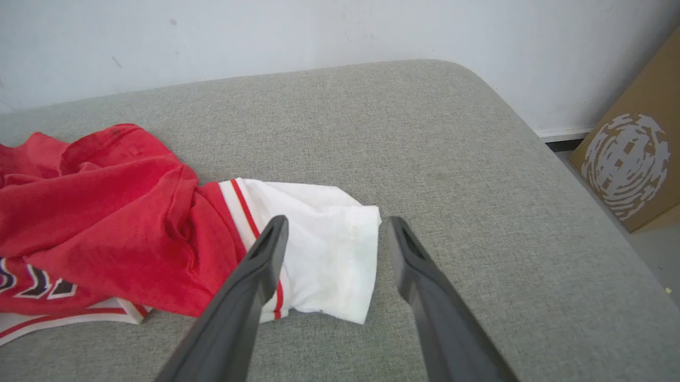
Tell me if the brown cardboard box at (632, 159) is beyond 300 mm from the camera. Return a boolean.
true

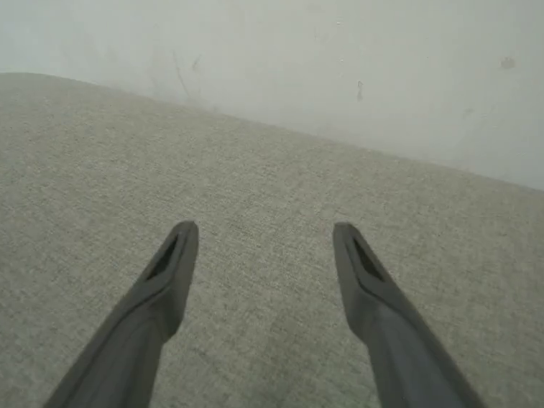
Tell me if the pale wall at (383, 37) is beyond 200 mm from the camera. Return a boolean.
true

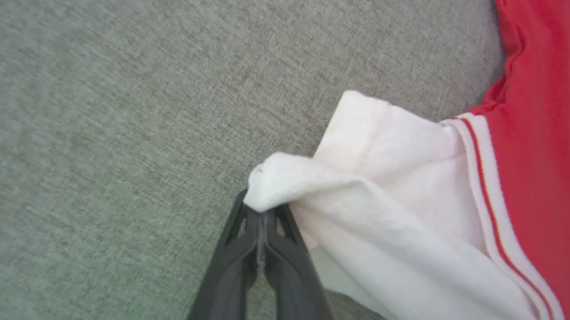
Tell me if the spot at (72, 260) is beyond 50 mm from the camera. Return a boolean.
true

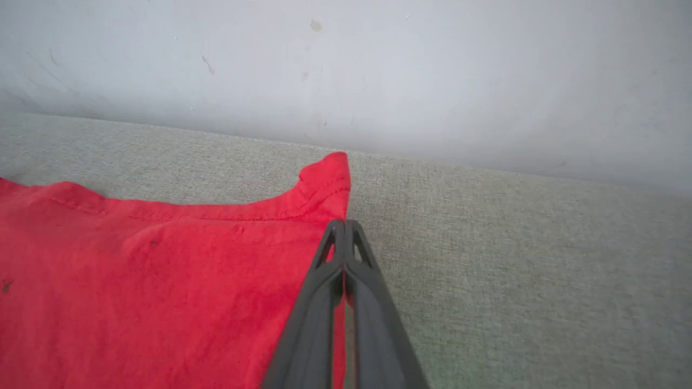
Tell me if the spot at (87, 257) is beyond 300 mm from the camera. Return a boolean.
false

